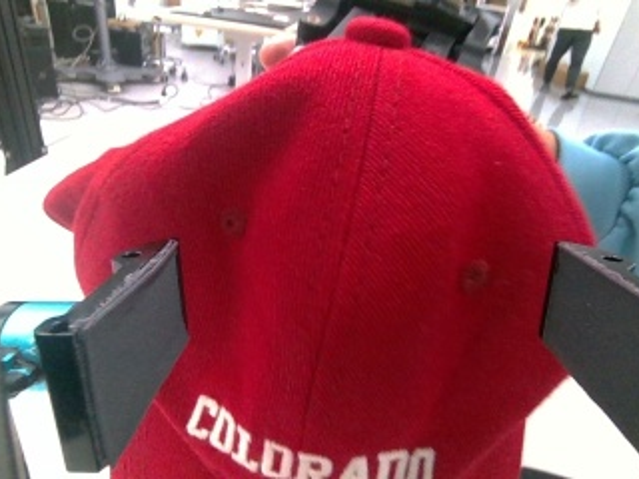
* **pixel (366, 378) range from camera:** 12.0 cm
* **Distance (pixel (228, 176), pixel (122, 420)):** 7.1 cm
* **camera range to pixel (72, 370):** 6.0 cm
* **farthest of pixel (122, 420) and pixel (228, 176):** pixel (228, 176)
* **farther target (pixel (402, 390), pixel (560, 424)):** pixel (560, 424)
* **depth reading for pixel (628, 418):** 7.3 cm
